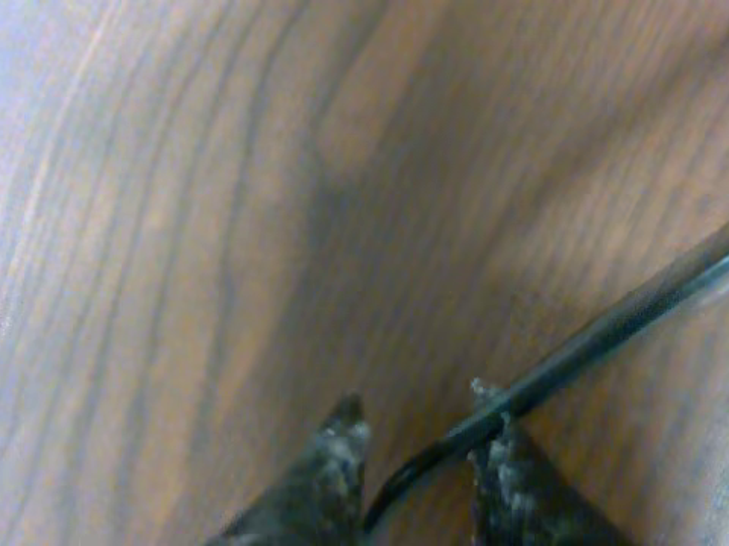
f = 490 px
Q: closer to camera: the point at (26, 522) or the point at (268, 378)?
A: the point at (268, 378)
Q: Looking at this photo, is the point at (448, 294) or the point at (31, 176) farther from where the picture was taken?
A: the point at (31, 176)
Q: Is the point at (547, 420) nearer to the point the photo was taken from than the point at (176, 360)? (Y/N)
A: Y
Q: Tell me how far into the scene the point at (102, 293) sits, measured from the camera. Report lengths in inches.
A: around 6.4 in
Q: Judging from the image, how far is the point at (448, 294) from the point at (176, 360)? Report lengths in inches.
A: around 3.2 in
Q: Say how far the point at (547, 420) is from the point at (31, 176). Report lengths in inches.
A: around 7.7 in
